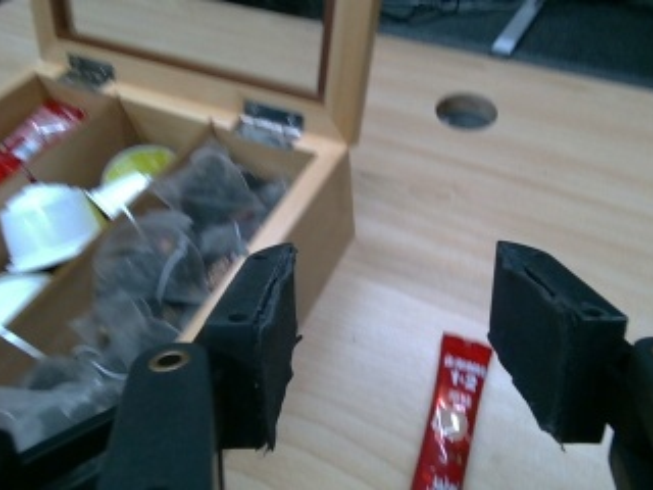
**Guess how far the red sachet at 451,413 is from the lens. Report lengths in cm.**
20.7 cm

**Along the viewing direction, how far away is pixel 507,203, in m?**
0.290 m

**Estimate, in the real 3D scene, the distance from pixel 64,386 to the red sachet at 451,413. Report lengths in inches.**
6.5 in

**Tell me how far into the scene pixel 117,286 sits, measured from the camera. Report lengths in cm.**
20.3 cm

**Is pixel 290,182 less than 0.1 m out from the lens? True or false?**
false

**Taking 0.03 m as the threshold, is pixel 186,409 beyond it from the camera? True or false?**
true

